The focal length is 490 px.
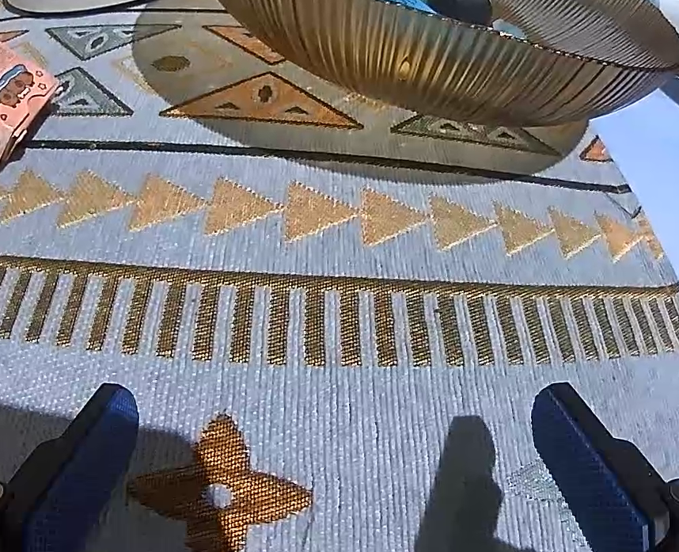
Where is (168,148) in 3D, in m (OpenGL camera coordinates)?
(-0.067, 0.049, -0.177)

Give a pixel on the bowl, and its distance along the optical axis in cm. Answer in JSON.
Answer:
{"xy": [429, 61], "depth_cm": 14.0}

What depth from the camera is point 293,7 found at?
139mm

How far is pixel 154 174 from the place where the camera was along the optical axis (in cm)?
16.7

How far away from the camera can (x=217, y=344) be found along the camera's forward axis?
0.438 feet

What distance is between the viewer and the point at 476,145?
20.8 cm

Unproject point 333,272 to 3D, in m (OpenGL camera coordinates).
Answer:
(-0.002, 0.001, -0.155)

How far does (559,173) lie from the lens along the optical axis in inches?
8.16

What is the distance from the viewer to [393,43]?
5.36 inches

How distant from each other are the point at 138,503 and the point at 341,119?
0.166 m

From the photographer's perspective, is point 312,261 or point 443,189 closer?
point 312,261

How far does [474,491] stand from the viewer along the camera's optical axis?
119 millimetres

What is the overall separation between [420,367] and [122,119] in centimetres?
15.3

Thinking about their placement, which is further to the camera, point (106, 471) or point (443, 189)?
point (443, 189)

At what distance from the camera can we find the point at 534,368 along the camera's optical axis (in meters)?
0.144

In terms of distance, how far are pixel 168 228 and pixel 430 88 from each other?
0.100m

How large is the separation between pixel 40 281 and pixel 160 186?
0.180ft

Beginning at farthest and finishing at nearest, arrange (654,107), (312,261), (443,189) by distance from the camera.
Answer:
(654,107)
(443,189)
(312,261)
